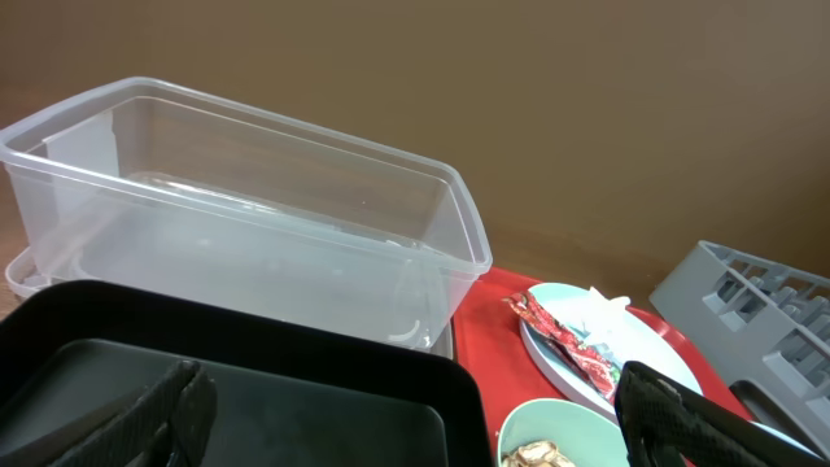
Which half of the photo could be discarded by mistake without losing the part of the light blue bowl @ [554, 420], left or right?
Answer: left
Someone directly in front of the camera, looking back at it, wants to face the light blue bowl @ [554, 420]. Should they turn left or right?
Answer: left
